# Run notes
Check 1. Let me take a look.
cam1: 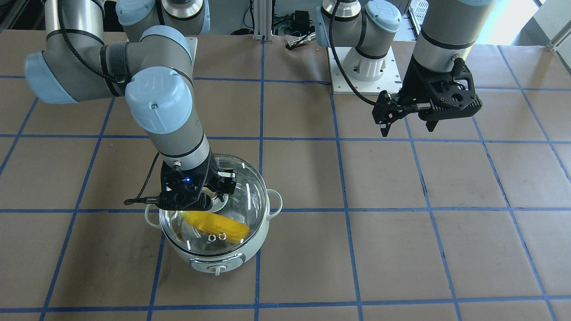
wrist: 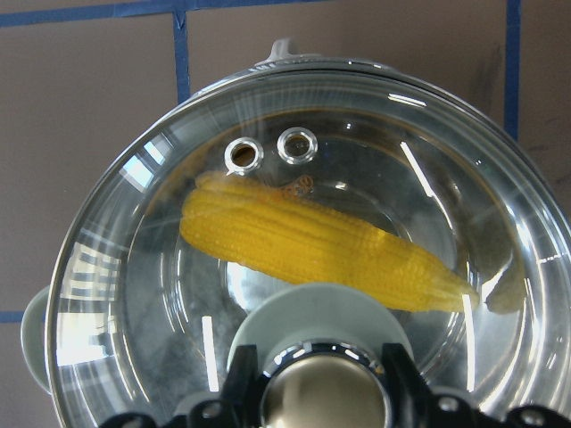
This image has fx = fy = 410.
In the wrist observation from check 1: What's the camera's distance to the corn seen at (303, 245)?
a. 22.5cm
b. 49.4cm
a
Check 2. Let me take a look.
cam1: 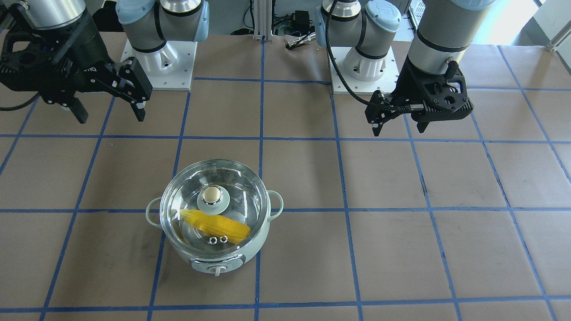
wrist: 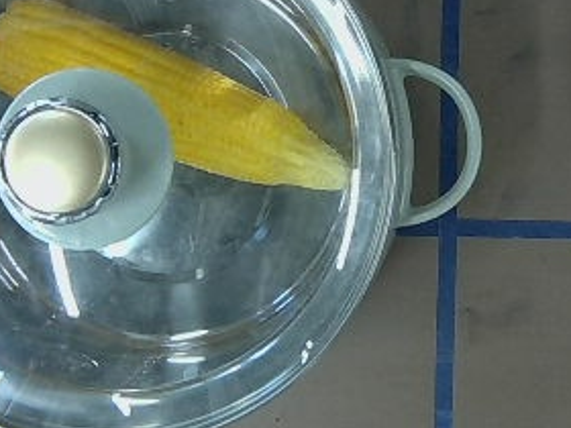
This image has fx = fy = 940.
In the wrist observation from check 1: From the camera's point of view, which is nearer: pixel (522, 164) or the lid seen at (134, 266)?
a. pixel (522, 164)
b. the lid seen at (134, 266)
a
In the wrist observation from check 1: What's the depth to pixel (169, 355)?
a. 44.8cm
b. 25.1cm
b
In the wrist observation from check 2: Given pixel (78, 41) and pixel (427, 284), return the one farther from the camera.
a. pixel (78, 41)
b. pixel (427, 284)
b
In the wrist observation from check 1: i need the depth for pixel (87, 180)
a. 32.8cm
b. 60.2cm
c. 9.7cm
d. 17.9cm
a
